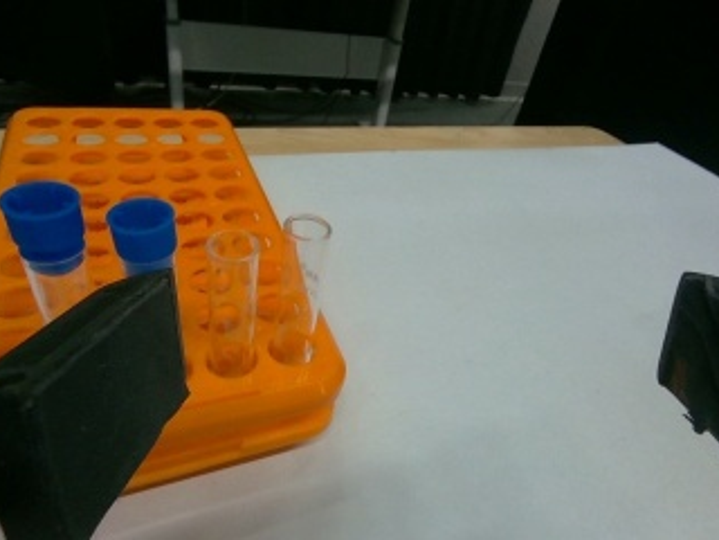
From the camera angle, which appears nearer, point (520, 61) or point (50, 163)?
point (50, 163)

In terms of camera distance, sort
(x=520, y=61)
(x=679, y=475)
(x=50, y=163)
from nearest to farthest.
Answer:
1. (x=679, y=475)
2. (x=50, y=163)
3. (x=520, y=61)

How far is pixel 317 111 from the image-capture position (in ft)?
6.912

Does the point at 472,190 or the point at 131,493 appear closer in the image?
the point at 131,493

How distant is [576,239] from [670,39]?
1018 mm

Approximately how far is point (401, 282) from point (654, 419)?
15.8 cm

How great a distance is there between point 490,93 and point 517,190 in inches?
94.33

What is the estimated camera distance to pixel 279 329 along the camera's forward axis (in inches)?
7.24

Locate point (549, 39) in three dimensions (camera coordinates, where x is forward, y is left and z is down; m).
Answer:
(1.429, -0.567, -0.686)

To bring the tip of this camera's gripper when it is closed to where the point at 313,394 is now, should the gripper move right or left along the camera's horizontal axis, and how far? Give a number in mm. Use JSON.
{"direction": "left", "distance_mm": 30}

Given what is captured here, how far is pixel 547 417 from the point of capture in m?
0.241

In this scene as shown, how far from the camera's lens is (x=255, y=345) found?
0.567 ft

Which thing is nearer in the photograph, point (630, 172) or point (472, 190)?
point (472, 190)

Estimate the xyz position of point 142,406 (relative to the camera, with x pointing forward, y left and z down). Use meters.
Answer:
(0.077, 0.034, 0.021)

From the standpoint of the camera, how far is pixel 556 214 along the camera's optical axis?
0.414 m

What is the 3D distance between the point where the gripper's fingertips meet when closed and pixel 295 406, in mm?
84

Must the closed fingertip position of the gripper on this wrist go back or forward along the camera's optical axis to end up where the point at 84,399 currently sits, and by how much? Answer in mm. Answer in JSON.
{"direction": "back", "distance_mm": 49}

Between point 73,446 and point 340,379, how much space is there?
0.126 meters

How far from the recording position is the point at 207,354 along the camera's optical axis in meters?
0.177

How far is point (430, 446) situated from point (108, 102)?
5.314ft

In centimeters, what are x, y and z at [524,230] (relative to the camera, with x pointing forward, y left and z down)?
(38.4, -13.2, -3.1)

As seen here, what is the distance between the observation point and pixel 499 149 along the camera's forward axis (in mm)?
561

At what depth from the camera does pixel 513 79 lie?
2.644m

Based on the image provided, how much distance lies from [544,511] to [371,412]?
84 millimetres

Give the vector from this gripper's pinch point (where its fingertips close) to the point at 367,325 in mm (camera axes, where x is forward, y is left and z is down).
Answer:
(158, 9, 23)

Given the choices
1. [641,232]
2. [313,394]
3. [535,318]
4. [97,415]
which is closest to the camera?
[97,415]

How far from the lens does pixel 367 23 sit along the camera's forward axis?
78.43 inches
